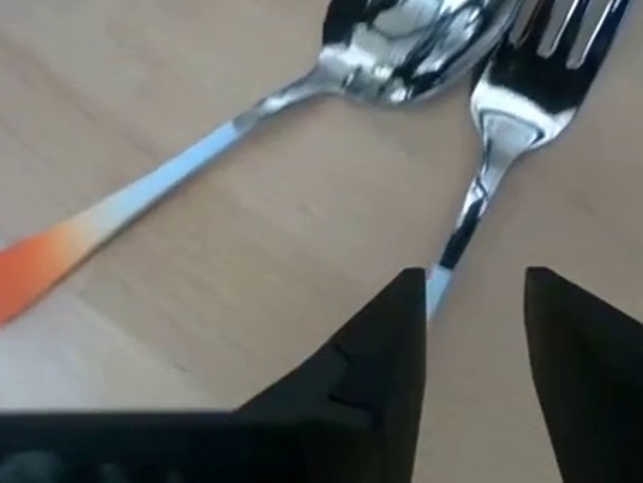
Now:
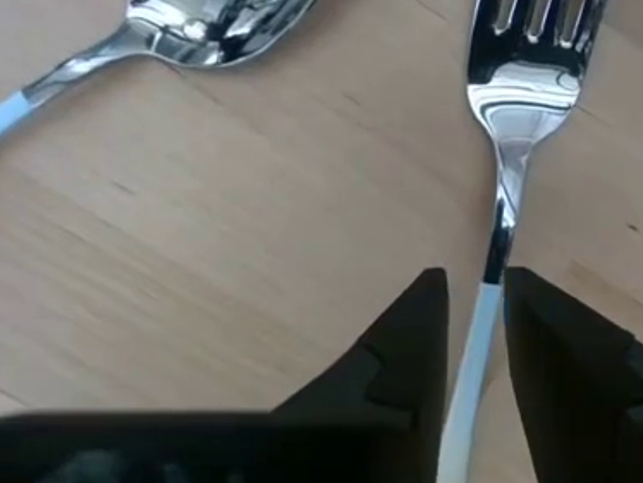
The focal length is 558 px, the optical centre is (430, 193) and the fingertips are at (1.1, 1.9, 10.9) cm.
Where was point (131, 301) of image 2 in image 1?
[291, 299]
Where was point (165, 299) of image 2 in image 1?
[318, 299]
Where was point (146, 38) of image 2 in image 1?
[341, 78]
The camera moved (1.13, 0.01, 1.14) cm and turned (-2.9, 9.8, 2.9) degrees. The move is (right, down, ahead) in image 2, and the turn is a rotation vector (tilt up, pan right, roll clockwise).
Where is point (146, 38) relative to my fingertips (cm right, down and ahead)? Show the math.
Match in image 1: (341, 78)
Lens distortion: small
Corrected for the turn = (341, 78) rotated by (2.9, -9.8, -2.9) degrees = (231, 50)
Shift in x = 231 - 146 = 85 px
Pixels from centre = 231 - 430 = -199 px
Depth = (focal length · move right - pixels from centre · move ahead) / shift = (558 · 1.13 - (-199) · 1.14) / 85 = (630.54 - (-226.86)) / 85 = 857.4 / 85 = 10.1 cm
Right of the camera = (x - centre x) · depth / focal length = (146 - 430) · 10.1 / 558 = -5.1 cm
Down from the camera = (y - centre y) · depth / focal length = (38 - 193) · 10.1 / 558 = -2.8 cm
From the fingertips = (right, down, depth) - fingertips = (-5.1, -2.8, 10.1) - (1.1, 1.9, 10.9) = (-6.2, -4.7, -0.8) cm
Between the fingers? no
